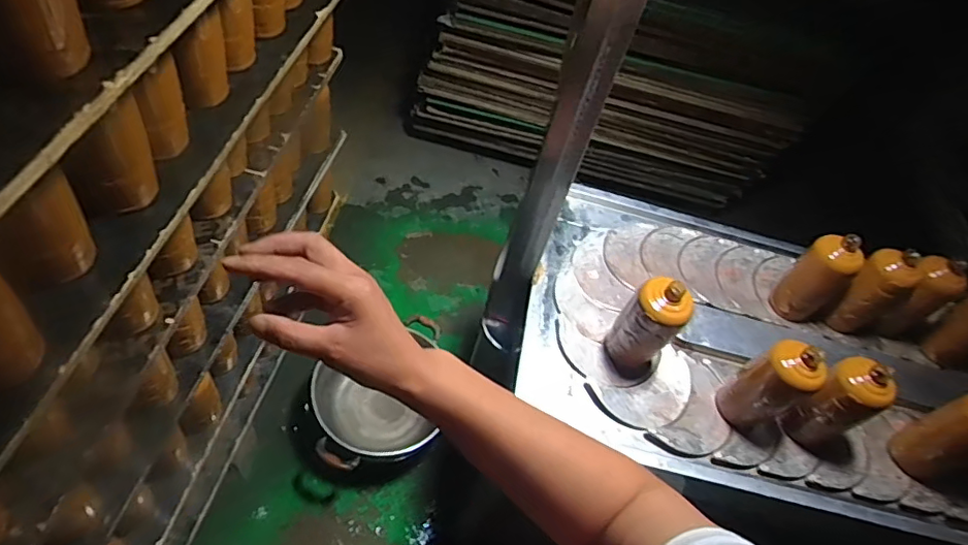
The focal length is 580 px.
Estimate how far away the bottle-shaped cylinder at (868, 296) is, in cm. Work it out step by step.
Endpoints: (907, 250), (849, 334)
Real size ≈ 18.1 cm
Size in the image = √((907 - 849)² + (334 - 250)²) = 102 px
Distance from the camera = focal length · real size / size in the image = 580 · 18.1 / 102 = 102.9 cm
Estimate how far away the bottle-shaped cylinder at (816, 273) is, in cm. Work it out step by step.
Endpoints: (856, 235), (783, 319)
Real size ≈ 19.9 cm
Size in the image = √((856 - 783)² + (319 - 235)²) = 111 px
Distance from the camera = focal length · real size / size in the image = 580 · 19.9 / 111 = 104.0 cm
